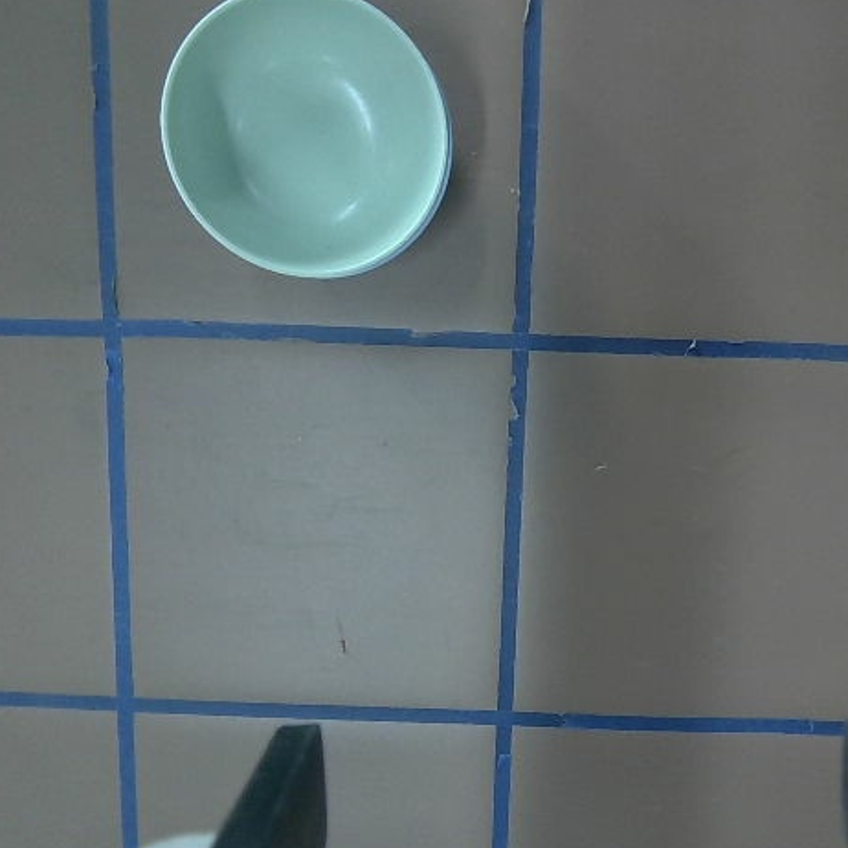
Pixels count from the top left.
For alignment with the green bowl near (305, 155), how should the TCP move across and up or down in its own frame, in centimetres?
left by 12.9, then up by 17.6

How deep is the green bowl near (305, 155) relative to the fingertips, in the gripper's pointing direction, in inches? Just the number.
13.1

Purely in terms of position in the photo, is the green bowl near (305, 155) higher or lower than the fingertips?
higher

